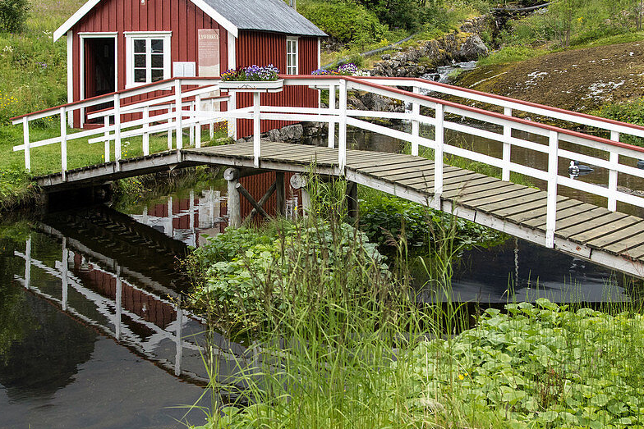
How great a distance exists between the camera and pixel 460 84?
997 inches

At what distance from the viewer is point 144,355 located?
7.21 metres

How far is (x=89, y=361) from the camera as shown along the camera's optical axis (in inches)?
280

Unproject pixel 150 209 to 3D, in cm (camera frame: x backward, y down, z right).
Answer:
(-1394, -9, -305)

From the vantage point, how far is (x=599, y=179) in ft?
49.9

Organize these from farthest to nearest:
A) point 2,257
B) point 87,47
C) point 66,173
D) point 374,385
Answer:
point 87,47 > point 66,173 > point 2,257 > point 374,385

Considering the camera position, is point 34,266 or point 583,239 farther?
point 34,266

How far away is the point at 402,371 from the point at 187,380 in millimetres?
3233

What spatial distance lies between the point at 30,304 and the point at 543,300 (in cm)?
556

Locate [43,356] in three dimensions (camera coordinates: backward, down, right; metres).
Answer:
(-7.22, 1.31, -2.56)

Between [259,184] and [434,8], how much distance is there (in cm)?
2018

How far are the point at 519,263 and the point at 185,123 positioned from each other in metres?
5.49

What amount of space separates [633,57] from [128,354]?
773 inches

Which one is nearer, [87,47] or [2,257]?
[2,257]

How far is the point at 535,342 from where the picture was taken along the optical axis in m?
5.80

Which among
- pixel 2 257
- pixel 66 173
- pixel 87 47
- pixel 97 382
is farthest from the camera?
pixel 87 47

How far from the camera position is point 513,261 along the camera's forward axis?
33.0 feet

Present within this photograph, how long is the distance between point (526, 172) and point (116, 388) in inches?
183

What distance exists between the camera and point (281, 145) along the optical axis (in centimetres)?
1229

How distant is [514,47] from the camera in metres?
30.4

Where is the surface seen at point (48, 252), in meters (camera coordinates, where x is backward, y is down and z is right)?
(-10.92, 0.53, -3.80)

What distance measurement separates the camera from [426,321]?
13.0 feet

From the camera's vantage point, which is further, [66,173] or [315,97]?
[315,97]
